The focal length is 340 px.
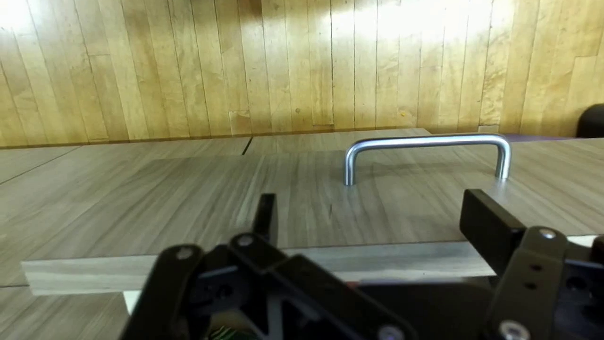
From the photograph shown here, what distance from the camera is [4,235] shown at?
456 mm

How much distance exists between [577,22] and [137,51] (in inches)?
44.20

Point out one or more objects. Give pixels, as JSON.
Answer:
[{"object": "silver bar handle", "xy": [427, 141]}, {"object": "pulled-out drawer", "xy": [302, 208]}]

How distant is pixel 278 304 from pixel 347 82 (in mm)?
872

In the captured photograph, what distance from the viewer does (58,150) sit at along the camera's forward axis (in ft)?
2.882

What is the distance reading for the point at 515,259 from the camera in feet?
0.306

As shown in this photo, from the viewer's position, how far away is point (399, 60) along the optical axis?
89.8cm

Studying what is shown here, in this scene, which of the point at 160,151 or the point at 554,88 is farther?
the point at 554,88

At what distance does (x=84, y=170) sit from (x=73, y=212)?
0.766 feet

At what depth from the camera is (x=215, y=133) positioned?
96.0cm

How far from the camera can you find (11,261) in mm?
394

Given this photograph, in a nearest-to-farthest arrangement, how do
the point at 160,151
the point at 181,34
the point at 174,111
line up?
1. the point at 160,151
2. the point at 181,34
3. the point at 174,111

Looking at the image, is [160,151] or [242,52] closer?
[160,151]

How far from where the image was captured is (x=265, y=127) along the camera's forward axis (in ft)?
3.132

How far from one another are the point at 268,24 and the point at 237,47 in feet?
0.323

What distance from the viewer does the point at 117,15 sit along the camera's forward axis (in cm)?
86.4

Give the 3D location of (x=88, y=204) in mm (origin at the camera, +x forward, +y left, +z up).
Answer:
(536, 337, -59)

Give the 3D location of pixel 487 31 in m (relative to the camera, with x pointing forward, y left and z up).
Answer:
(0.875, -0.463, 0.342)
